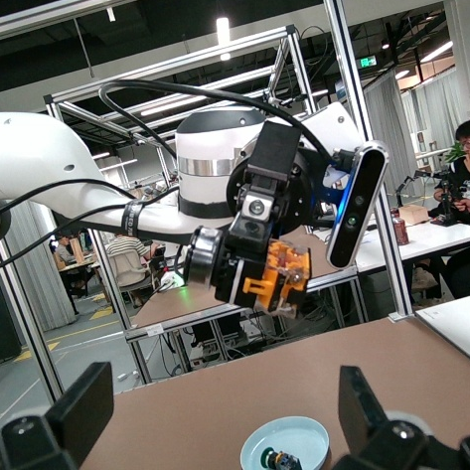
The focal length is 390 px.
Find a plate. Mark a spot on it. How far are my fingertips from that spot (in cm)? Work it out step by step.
Where the fingertips would meet: pixel (229, 373), depth ~ 16.4 cm
Plate: pixel (302, 437), depth ~ 80.1 cm
Ahead = object depth - fingertip depth = 80.1 - 16.4 = 63.7 cm
Right of the fingertips ~ 11.1 cm
Down from the fingertips ~ 36.9 cm
Total distance = sqrt(ahead**2 + right**2 + down**2) = sqrt(63.7**2 + 11.1**2 + 36.9**2) = 74.4 cm
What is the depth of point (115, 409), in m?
1.144
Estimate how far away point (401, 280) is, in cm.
121.7
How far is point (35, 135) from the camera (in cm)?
41.0
